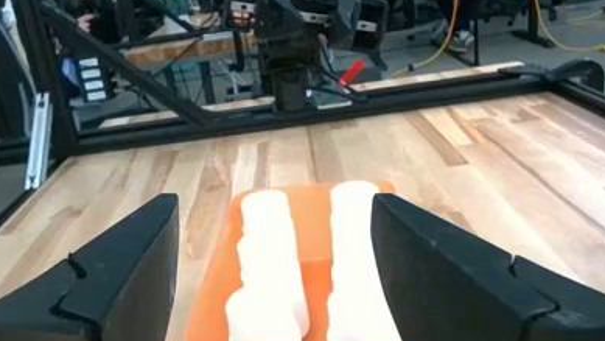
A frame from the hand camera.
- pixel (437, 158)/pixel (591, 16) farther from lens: pixel (591, 16)
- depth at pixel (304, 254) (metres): 0.436
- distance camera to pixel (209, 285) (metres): 0.308
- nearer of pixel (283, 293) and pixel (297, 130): pixel (283, 293)
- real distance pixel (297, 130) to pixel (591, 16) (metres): 4.615
